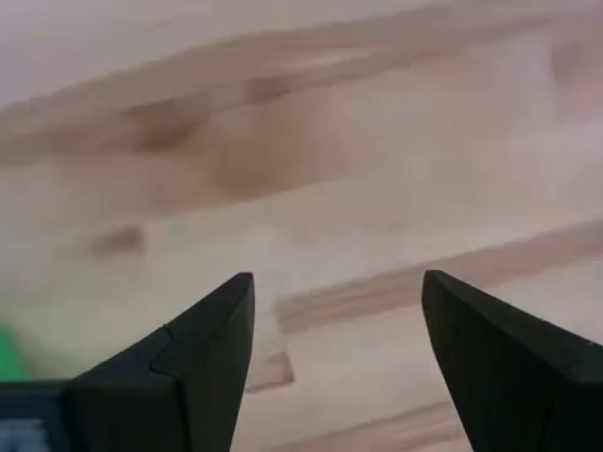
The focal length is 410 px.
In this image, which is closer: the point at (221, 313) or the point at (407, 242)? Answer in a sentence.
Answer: Between the point at (221, 313) and the point at (407, 242), the one more in the foreground is the point at (221, 313).
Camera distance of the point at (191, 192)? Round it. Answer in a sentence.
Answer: Seen from the camera, the point at (191, 192) lies at a depth of 0.16 metres.
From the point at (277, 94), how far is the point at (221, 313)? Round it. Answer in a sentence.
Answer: Taking depth into account, the point at (277, 94) and the point at (221, 313) are 0.10 metres apart.
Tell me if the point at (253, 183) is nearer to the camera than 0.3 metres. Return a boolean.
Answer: True
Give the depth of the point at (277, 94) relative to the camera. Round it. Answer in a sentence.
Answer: The depth at the point at (277, 94) is 0.15 metres.
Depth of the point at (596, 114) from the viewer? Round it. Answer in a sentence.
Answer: The z-distance from the camera to the point at (596, 114) is 0.17 metres.
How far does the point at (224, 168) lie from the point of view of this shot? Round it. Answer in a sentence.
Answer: The camera's distance to the point at (224, 168) comes out to 0.16 metres.
